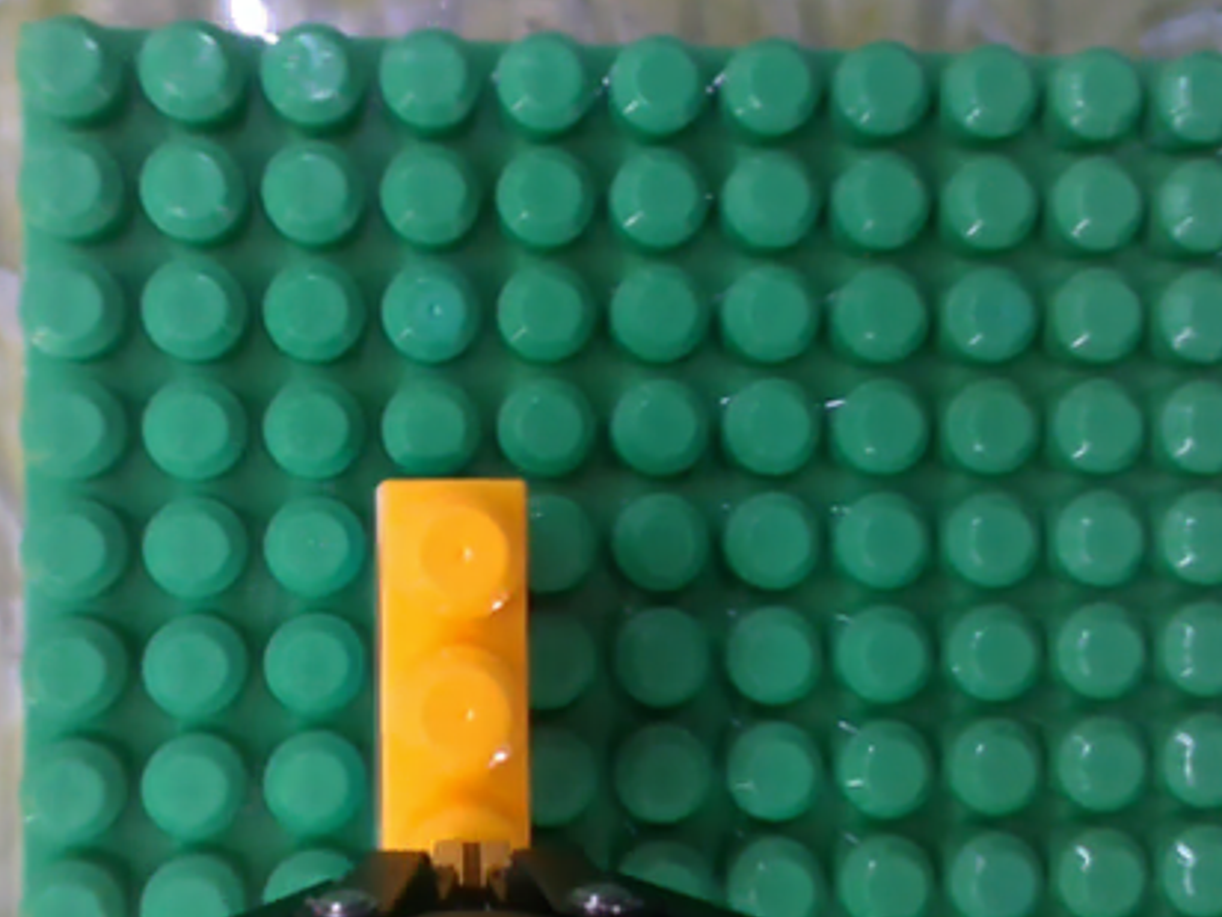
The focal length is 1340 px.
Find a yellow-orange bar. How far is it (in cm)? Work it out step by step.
Pixel: (452, 523)
Edges: (380, 666), (526, 664)
Size in the image = sqrt((526 - 380)**2 + (666 - 664)**2) = 146 px
Actual size ~ 3.1 cm
Distance from the camera = focal length * actual size / size in the image = 1340 * 3.1 / 146 = 28.5 cm
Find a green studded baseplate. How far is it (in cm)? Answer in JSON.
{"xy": [876, 313], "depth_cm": 37.3}
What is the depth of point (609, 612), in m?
0.370
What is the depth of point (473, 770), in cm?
26.9
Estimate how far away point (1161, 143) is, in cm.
38.6
